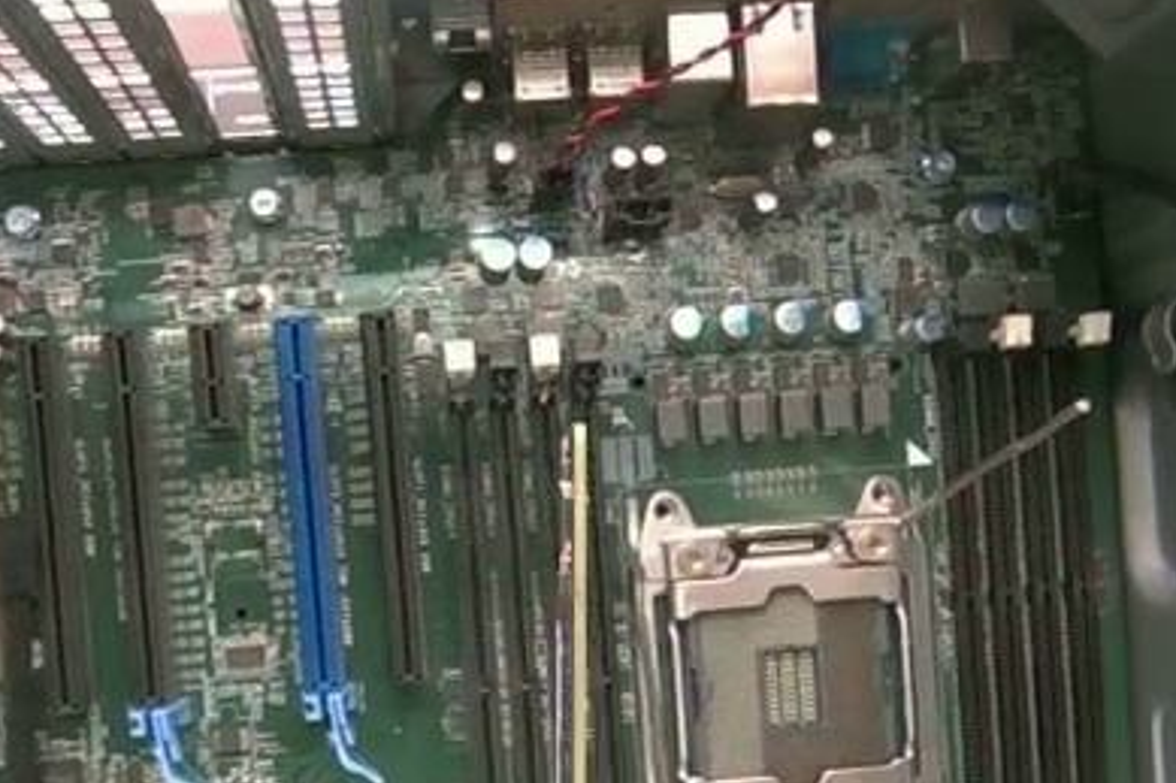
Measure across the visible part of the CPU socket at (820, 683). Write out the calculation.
Real span ≈ 7.7 cm
Edge pixels: (638, 700), (933, 673)
Apparent span = √((933 - 638)² + (700 - 673)²) = 296 px
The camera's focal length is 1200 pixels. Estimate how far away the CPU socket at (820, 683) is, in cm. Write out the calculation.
Depth = focal length × real span / apparent span = 1200 × 7.7 / 296 = 31.2 cm
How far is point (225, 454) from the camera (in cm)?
29.5
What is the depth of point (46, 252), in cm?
29.1
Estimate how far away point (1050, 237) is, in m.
0.310
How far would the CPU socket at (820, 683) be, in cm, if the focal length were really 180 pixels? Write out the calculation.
Depth = focal length × real span / apparent span = 180 × 7.7 / 296 = 4.7 cm
